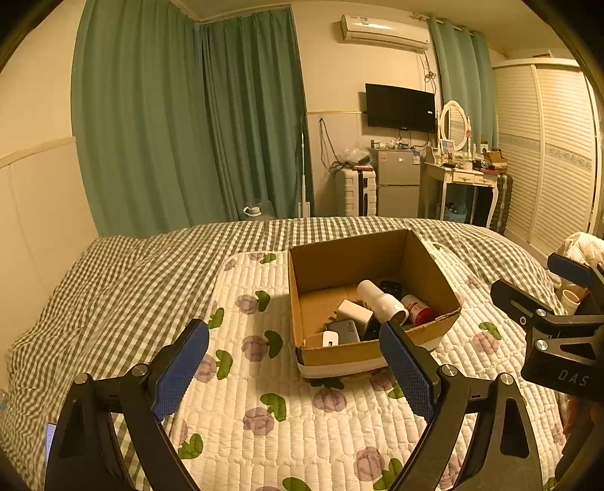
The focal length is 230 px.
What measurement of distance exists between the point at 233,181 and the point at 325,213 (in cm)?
95.3

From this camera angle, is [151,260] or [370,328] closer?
[370,328]

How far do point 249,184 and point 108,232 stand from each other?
1.55 m

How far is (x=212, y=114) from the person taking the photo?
5.822 ft

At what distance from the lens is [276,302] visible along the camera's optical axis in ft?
1.34

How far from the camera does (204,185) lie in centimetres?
180.1

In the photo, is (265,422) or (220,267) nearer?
(265,422)

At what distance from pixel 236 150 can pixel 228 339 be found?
208.9cm

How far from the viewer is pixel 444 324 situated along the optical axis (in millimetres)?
234

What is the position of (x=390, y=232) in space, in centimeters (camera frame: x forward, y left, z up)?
(36.3, -16.2, 4.4)

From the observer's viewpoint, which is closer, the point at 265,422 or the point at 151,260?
the point at 265,422

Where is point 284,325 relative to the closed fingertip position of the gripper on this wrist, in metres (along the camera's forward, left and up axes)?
(0.237, 0.014, -0.073)

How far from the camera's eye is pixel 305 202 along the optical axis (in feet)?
6.96

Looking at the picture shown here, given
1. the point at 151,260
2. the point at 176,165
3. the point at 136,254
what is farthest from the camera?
the point at 176,165

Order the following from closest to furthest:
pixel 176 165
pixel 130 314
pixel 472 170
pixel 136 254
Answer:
pixel 130 314 → pixel 136 254 → pixel 176 165 → pixel 472 170

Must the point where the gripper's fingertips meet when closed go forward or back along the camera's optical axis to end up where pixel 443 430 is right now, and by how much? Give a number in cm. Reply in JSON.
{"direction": "back", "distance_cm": 8.7}

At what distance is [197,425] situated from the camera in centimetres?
21.2

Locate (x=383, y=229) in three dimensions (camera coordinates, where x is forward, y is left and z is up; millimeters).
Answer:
(570, -235, 76)

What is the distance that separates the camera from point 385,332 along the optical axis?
0.340ft

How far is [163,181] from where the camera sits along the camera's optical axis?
1.20m

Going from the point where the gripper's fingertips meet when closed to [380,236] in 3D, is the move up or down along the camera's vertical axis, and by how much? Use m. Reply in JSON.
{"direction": "up", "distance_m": 0.071}

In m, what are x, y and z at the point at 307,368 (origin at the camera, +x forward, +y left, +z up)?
(0.256, -0.018, -0.131)

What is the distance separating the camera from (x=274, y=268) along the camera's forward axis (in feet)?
1.58

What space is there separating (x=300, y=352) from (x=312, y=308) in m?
0.16

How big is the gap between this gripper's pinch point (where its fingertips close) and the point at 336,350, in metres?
0.13

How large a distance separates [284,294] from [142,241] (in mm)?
572

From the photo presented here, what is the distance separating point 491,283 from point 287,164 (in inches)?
80.53
